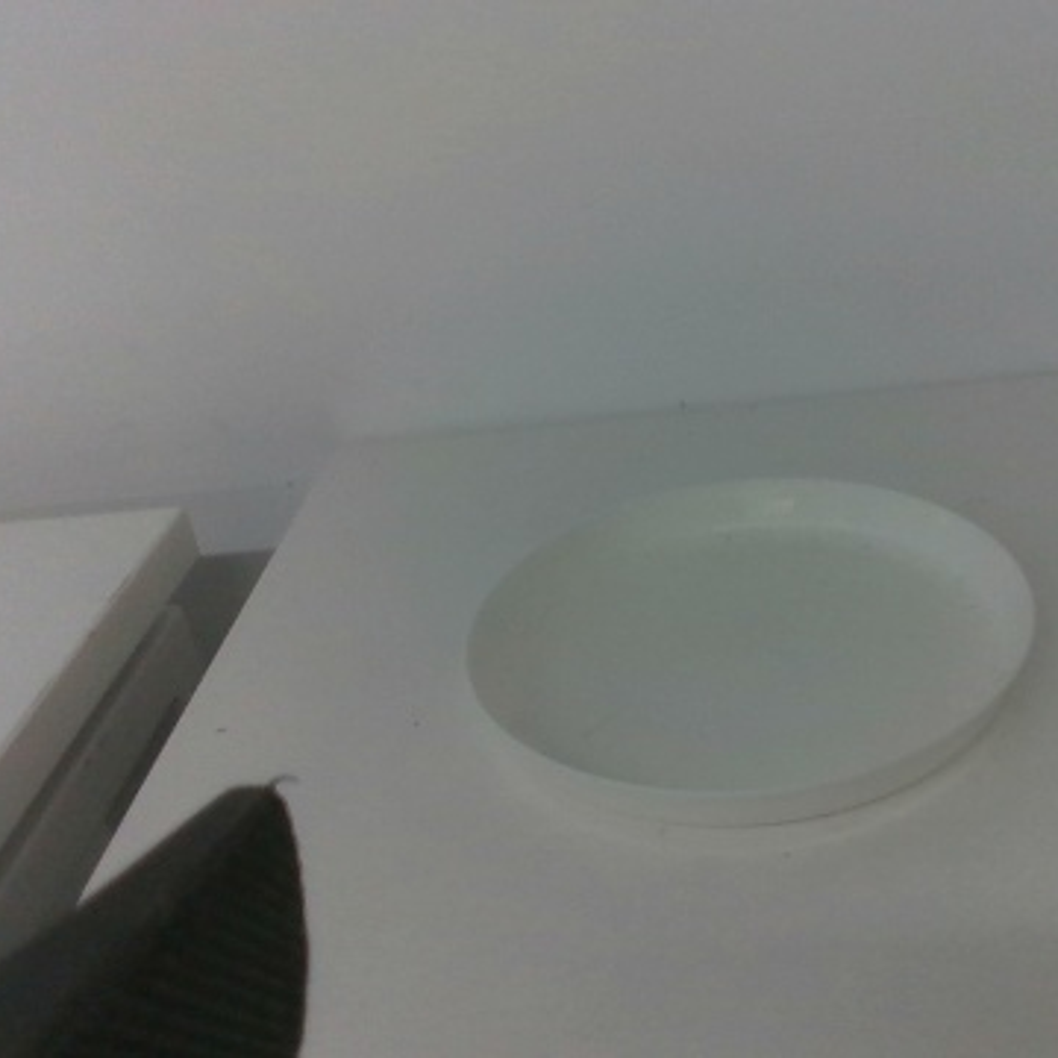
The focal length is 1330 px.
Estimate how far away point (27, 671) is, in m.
0.494
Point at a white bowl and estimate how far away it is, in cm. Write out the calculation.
Pixel: (745, 650)
Edges: (472, 675), (1028, 629)
Size in pixels = sqrt((1028 - 472)^2 + (675 - 629)^2) = 558 px
Actual size: about 17.8 cm
Distance from the camera = focal length * actual size / size in pixels = 1330 * 17.8 / 558 = 42.4 cm
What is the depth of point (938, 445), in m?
0.566
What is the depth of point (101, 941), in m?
0.089
